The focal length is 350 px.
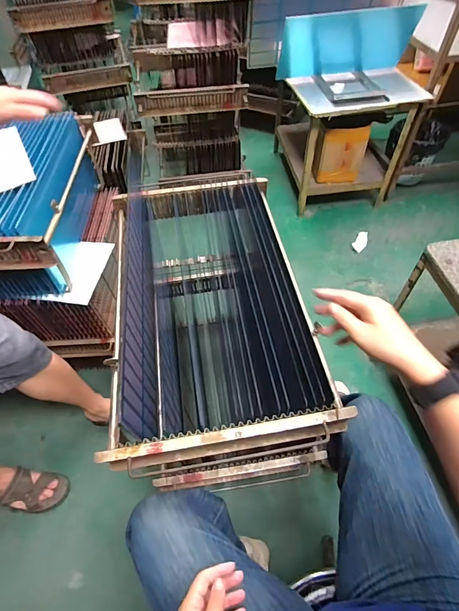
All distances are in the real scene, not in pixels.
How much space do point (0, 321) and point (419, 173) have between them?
185.7 cm

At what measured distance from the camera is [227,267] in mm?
1055

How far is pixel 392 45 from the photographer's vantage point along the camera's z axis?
1305 millimetres

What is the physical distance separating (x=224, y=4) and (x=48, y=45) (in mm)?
956

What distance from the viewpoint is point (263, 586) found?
52.2cm

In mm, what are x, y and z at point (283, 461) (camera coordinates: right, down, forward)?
(131, 379, 847)

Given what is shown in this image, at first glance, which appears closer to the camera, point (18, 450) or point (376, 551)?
point (376, 551)

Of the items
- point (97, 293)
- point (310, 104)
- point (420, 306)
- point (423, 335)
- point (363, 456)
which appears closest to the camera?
point (363, 456)

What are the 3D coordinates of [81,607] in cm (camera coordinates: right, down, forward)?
(-36.3, 73.9, 85.5)

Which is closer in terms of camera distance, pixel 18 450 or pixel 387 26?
pixel 18 450

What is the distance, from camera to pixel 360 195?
5.673ft

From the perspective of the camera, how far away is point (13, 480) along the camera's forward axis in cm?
97.9

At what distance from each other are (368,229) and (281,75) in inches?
29.79

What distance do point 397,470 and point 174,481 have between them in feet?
1.663

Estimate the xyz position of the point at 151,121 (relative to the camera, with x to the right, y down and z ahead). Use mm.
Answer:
(-409, -960, 1823)

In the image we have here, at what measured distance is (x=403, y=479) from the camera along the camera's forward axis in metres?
0.554

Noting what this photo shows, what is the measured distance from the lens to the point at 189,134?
1.519 metres

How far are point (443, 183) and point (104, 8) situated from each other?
178.6 centimetres

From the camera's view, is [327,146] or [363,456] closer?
[363,456]

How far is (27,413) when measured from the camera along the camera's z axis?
1.167m

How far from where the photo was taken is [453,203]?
1.731m

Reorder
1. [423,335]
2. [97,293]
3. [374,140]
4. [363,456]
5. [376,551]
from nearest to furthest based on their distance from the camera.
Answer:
[376,551]
[363,456]
[97,293]
[423,335]
[374,140]

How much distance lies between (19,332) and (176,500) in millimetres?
486
